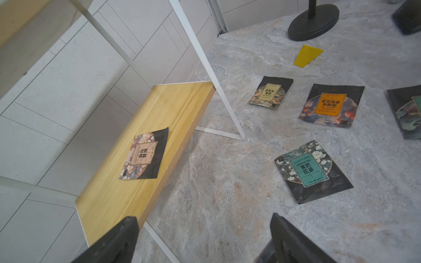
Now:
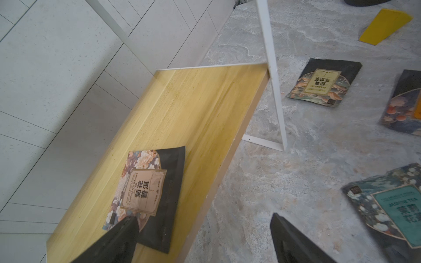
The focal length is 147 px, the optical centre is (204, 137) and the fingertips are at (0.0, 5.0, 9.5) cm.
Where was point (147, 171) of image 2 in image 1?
[146, 144]
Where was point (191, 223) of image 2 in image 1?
[169, 162]
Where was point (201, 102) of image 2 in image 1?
[179, 104]
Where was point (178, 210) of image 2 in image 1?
[162, 159]
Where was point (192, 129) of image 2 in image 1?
[173, 118]
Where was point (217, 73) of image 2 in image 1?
[189, 87]
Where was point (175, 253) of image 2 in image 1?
[160, 177]
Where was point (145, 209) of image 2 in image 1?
[144, 162]
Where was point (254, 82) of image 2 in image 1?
[206, 91]
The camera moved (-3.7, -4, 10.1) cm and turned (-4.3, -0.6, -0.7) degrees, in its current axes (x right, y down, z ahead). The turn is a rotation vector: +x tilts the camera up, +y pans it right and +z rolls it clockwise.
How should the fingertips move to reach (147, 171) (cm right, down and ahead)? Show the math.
Match in image 1: (146, 144)
Lens distortion: small
With the camera's turn undone = (146, 144) rotated by (4.3, 0.6, 0.7) degrees = (148, 132)
Shift in y = 132 - 171 = -39 px
Pixels from centre = 132 - 137 = -5 px
Depth = (focal length * move down - pixels from centre * move ahead) / shift = (147 * (-4) - (-5) * 10.1) / (-39) = (-588 - (-50.5)) / (-39) = -537.5 / (-39) = 13.8 cm
Right of the camera ~ -5.4 cm
Down from the camera ~ 3.0 cm
Offset = (right, down, depth) - fingertips = (-5.4, 3.0, 13.8) - (0.0, 5.0, 9.5) = (-5.4, -2.0, 4.3) cm
Between the fingers? no
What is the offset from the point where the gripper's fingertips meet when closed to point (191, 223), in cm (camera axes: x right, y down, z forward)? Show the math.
Match in image 1: (169, 162)
Lens distortion: small
With the camera's turn undone = (169, 162) rotated by (4.3, 0.6, 0.7) degrees = (171, 150)
Shift in y = 150 - 223 = -73 px
Pixels from centre = 150 - 137 = 13 px
Depth = (focal length * move down - pixels from centre * move ahead) / shift = (147 * (-4) - 13 * 10.1) / (-73) = (-588 - 131.3) / (-73) = -719.3 / (-73) = 9.9 cm
Right of the camera ~ -0.9 cm
Down from the camera ~ 5.3 cm
Offset = (right, down, depth) - fingertips = (-0.9, 5.3, 9.9) - (0.0, 5.0, 9.5) = (-0.9, 0.3, 0.4) cm
Between the fingers? yes
